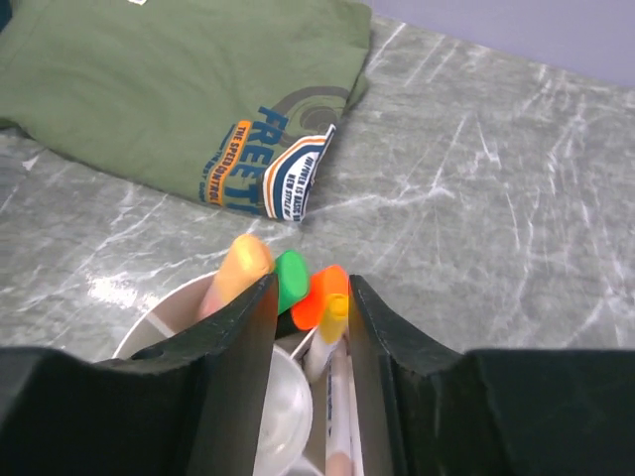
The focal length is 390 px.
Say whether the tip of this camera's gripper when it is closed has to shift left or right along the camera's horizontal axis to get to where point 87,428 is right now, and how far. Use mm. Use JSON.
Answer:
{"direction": "left", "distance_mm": 20}

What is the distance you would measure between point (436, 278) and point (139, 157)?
0.881 feet

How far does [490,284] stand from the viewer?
33.0 centimetres

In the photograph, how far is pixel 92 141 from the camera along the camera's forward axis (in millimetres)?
328

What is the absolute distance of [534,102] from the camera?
1.332 feet

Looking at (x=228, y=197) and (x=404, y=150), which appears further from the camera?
(x=404, y=150)

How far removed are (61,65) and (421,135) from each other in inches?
13.53

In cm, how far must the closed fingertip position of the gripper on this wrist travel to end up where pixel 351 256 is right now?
18.1

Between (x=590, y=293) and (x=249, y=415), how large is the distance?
0.34 metres

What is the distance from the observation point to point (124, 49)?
0.37m

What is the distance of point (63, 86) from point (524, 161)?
43.7cm

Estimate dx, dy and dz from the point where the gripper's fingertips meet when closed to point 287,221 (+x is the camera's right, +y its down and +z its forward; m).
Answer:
(-0.027, -0.031, 0.186)

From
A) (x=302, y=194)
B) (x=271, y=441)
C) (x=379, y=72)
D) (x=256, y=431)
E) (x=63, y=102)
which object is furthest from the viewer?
(x=379, y=72)

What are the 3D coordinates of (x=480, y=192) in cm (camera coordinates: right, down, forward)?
(14.5, -4.0, 36.1)

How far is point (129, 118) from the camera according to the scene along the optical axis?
34.0 centimetres

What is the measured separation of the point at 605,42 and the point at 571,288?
0.847ft

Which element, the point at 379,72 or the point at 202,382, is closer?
the point at 202,382

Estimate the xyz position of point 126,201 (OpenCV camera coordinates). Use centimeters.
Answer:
(-16.8, -2.9, 32.9)

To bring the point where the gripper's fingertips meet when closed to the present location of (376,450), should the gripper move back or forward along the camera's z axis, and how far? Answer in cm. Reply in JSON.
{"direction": "back", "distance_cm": 7.4}

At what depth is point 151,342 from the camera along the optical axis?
0.22 meters

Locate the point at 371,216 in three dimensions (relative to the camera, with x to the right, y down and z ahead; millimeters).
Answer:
(41, -17, 343)

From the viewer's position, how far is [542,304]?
32.7 cm

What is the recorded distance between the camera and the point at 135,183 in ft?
1.10

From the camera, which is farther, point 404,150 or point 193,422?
point 404,150

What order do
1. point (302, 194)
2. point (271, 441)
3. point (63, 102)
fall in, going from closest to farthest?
point (271, 441)
point (302, 194)
point (63, 102)

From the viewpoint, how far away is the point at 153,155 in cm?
32.5

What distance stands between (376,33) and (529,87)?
174 mm
